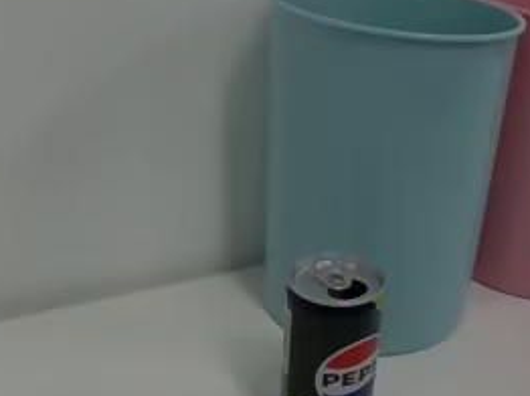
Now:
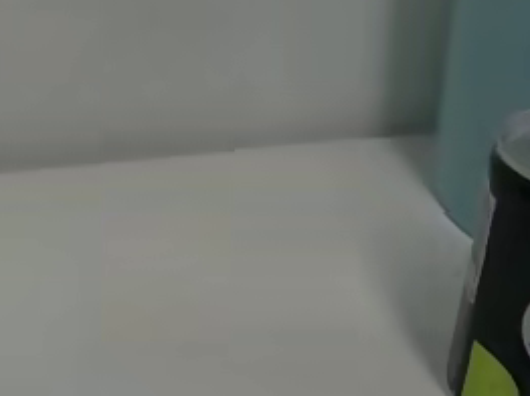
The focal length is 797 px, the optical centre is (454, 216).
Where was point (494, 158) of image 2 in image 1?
[288, 288]
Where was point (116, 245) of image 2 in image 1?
[41, 372]
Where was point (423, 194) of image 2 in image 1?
[259, 310]
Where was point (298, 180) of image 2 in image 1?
[166, 311]
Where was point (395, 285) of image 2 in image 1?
[242, 375]
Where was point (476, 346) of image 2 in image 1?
out of view
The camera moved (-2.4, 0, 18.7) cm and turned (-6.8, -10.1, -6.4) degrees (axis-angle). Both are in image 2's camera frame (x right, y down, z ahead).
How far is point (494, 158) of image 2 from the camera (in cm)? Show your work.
Same point in image 1: (288, 288)
Lens distortion: small
Corrected for the turn = (288, 288) rotated by (6.8, 10.1, 6.4) degrees = (429, 182)
Parallax in x = 429 - 494 = -65 px
Pixels from centre = 429 - 454 = -25 px
Depth = (focal length * move right - pixels from centre * move ahead) / parallax = (797 * (-2.4) - (-25) * 18.7) / (-65) = (-1912.8 - (-467.5)) / (-65) = -1445.3 / (-65) = 22.2 cm
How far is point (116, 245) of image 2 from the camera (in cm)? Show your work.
Same point in image 1: (41, 372)
Lens distortion: small
Corrected for the turn = (41, 372) rotated by (6.8, 10.1, 6.4) degrees = (201, 233)
Parallax in x = 201 - 116 = 85 px
Pixels from centre = 201 - 454 = -253 px
Depth = (focal length * move right - pixels from centre * move ahead) / parallax = (797 * (-2.4) - (-253) * 18.7) / 85 = (-1912.8 - (-4731.1)) / 85 = 2818.3 / 85 = 33.2 cm
